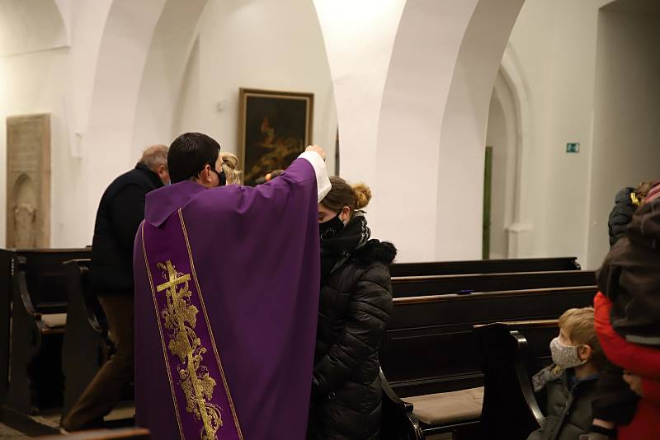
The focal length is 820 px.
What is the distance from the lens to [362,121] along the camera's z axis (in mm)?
6426

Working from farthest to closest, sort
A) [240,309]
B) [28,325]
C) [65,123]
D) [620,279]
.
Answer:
[65,123]
[28,325]
[240,309]
[620,279]

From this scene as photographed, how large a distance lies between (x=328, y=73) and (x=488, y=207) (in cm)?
316

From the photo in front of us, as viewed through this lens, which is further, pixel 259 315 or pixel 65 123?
pixel 65 123

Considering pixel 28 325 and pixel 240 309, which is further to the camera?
pixel 28 325

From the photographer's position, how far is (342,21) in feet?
21.5

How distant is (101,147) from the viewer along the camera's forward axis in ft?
31.9

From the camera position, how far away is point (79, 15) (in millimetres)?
9914

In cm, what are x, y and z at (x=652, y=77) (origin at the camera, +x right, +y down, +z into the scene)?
(425, -187, 1083)

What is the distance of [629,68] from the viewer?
10.7 m

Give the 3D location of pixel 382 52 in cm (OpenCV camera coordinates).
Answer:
(39, -126, 616)

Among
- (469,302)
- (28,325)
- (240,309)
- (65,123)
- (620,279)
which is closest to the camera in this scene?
(620,279)

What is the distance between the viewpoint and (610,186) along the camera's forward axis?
35.2 feet

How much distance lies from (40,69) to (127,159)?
7.17 ft

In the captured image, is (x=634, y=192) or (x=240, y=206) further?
(x=634, y=192)

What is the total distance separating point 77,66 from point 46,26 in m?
0.94

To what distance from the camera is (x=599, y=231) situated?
35.3 feet

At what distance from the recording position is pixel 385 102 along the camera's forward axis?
6.20 meters

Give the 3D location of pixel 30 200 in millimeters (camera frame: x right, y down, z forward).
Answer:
(-4110, -266, 11281)

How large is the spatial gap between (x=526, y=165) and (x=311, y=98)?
3273 millimetres

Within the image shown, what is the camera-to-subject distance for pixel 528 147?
1155 cm

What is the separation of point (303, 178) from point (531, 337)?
4.75 ft

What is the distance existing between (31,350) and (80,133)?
4.47 m
